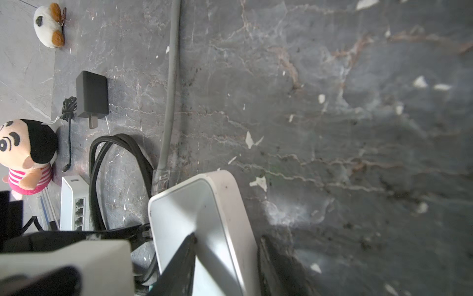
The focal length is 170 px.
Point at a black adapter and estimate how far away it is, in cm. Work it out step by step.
Pixel: (91, 82)
Edges: (91, 72), (93, 128)
Size in the image = sqrt((93 - 91)**2 + (128 - 72)**2) = 56 px
Physical size ~ 7.5 cm
Depth = focal length * physical size / size in the image = 170 * 7.5 / 56 = 22.8 cm
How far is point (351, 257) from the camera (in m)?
0.073
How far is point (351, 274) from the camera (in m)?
0.073
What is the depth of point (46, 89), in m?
0.477
